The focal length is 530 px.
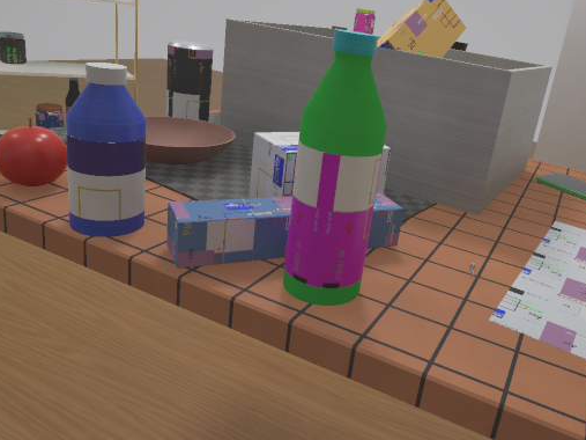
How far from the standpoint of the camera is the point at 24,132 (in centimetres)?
53.4

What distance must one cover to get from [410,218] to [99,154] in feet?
1.056

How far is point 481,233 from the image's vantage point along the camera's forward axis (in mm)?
562

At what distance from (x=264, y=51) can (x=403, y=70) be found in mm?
206

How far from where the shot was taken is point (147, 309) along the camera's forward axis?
1.598 metres

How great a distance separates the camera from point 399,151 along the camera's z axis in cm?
64.0

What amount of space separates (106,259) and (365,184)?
0.227m

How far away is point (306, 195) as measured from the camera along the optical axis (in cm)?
37.4

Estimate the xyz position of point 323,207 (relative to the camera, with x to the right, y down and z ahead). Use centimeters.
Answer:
(2.2, -0.9, 37.0)

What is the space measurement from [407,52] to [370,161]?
29.6 cm

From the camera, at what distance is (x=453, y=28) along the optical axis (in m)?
0.684

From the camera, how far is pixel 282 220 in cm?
44.3

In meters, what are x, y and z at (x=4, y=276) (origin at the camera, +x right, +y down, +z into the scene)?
(-0.847, 0.162, 1.704)

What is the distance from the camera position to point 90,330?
1.489 meters

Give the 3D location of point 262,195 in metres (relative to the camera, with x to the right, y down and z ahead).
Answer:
(-0.029, -0.026, 0.540)

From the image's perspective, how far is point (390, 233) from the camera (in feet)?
1.617
